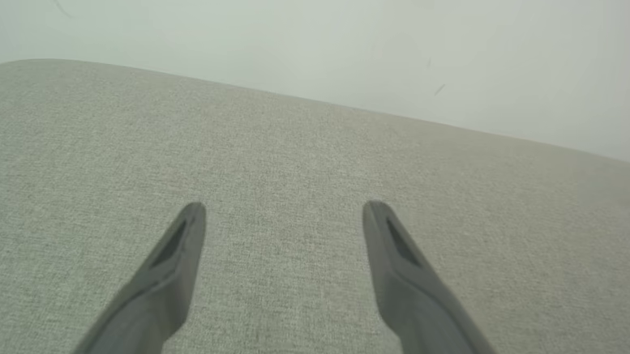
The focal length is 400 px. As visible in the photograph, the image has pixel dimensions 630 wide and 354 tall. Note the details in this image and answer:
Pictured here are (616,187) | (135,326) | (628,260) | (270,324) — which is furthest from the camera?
(616,187)

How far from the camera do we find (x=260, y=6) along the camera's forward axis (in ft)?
1.885

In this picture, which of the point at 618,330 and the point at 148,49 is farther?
the point at 148,49

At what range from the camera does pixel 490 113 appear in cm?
68.1

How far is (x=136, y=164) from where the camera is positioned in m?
0.271

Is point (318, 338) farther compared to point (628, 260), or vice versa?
point (628, 260)

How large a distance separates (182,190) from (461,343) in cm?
22.1

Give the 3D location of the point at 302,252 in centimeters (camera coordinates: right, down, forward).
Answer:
(-0.7, 4.5, 23.4)

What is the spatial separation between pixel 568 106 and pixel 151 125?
0.664 metres

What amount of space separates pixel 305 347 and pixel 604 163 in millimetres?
471

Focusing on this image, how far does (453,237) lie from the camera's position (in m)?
0.276

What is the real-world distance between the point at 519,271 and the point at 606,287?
0.066m

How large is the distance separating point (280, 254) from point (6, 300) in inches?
5.55

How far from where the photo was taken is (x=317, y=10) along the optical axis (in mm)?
584

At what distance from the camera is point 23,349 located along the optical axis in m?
0.156

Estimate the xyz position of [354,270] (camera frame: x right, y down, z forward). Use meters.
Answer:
(0.023, 0.055, 0.231)

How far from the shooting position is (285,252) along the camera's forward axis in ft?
0.758

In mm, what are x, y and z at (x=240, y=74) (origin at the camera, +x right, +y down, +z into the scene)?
(-116, -159, 618)

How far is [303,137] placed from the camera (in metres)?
0.356

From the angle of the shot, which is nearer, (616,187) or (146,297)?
(146,297)

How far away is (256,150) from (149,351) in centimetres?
25.3

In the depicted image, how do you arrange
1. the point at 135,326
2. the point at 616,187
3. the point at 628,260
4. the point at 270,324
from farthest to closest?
the point at 616,187, the point at 628,260, the point at 270,324, the point at 135,326

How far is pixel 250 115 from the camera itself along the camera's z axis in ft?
1.236
